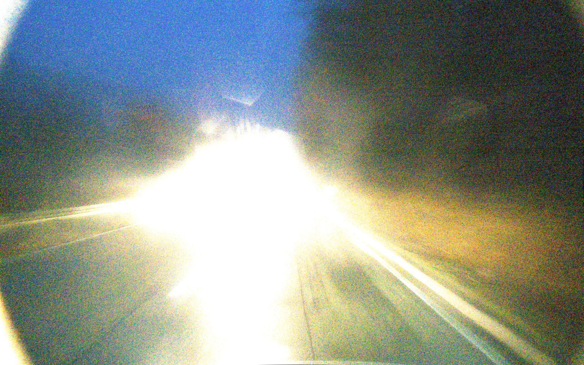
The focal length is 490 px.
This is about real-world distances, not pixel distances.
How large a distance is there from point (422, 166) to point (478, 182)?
910cm

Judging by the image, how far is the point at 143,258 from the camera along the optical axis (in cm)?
998

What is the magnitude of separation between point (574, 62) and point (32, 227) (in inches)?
512

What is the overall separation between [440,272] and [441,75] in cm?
1514

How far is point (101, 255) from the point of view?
10322 millimetres

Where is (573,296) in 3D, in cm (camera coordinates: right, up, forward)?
(354, -142, 628)

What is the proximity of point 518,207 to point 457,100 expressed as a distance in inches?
400

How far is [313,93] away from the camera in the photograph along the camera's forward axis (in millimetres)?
33435

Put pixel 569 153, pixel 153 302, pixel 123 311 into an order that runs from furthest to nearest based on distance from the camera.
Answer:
pixel 569 153 → pixel 153 302 → pixel 123 311

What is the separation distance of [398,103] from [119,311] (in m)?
24.9

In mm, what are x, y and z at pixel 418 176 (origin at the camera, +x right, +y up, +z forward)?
(5850, 121, 23587)

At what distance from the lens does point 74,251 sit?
11.0 m

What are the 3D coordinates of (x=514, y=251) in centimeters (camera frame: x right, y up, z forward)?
(394, -124, 890)

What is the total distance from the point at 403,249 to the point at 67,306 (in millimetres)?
7184

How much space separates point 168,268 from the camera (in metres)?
8.98

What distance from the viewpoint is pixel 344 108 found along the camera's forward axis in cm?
3953

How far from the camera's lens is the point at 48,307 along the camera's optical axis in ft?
20.2

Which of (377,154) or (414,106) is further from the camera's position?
(377,154)

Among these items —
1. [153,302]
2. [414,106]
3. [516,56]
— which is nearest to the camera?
[153,302]

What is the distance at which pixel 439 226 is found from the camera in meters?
13.2

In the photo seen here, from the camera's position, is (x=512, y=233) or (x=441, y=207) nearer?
(x=512, y=233)

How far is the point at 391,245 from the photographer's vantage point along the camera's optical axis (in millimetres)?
11401

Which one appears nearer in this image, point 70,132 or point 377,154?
point 377,154
